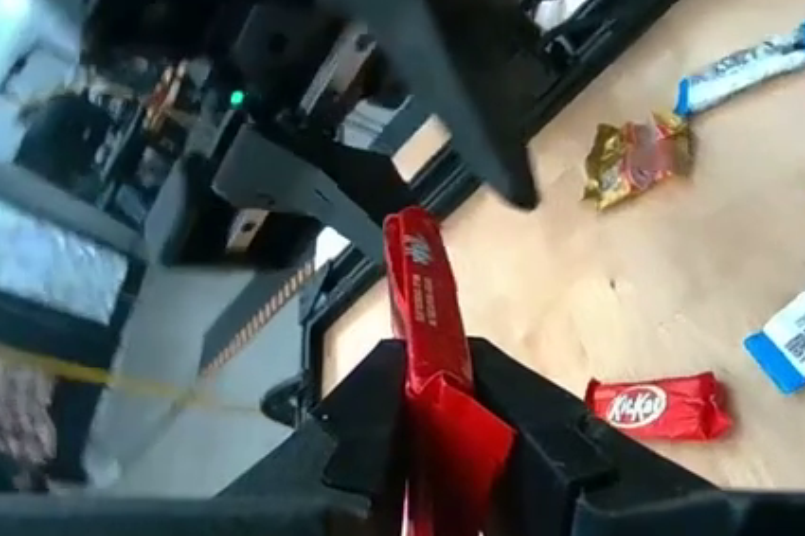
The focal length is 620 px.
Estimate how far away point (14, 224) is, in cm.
453.1
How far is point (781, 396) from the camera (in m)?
0.286
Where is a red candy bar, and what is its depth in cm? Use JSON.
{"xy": [661, 408], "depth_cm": 31.9}
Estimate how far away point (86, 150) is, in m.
4.458
